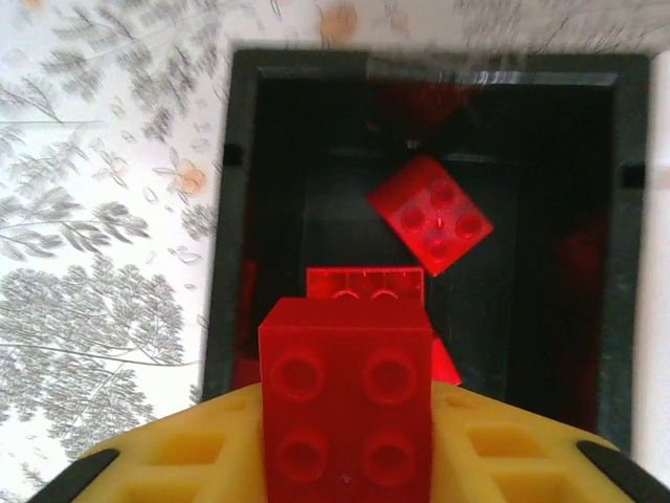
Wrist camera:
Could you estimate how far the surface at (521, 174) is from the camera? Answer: Along the camera's viewing axis, the surface at (521, 174) is 17.4 centimeters out.
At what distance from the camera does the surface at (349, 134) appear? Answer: In this image, the depth of the surface at (349, 134) is roughly 16.1 centimeters.
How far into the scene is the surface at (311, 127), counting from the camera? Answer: The surface at (311, 127) has a depth from the camera of 15.4 centimeters.
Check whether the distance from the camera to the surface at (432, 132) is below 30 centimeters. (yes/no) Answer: yes
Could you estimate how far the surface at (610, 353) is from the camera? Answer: The surface at (610, 353) is at a depth of 10.6 centimeters.
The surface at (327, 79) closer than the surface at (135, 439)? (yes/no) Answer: no
